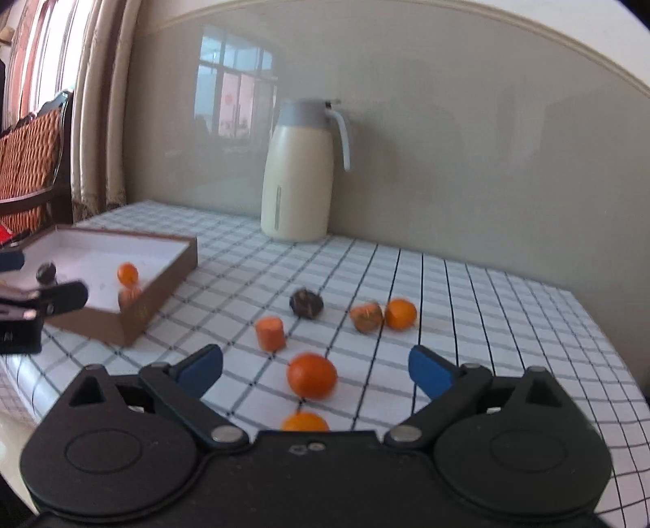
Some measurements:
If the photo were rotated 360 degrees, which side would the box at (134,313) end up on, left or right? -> Left
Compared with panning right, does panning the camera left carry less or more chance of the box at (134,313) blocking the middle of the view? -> More
